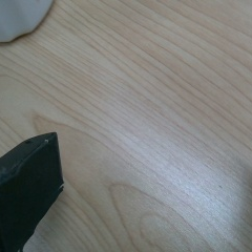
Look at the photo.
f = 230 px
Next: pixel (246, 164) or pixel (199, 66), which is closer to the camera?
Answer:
Pixel (246, 164)
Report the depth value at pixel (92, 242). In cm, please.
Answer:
9.8cm
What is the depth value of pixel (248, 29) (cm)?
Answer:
14.8cm
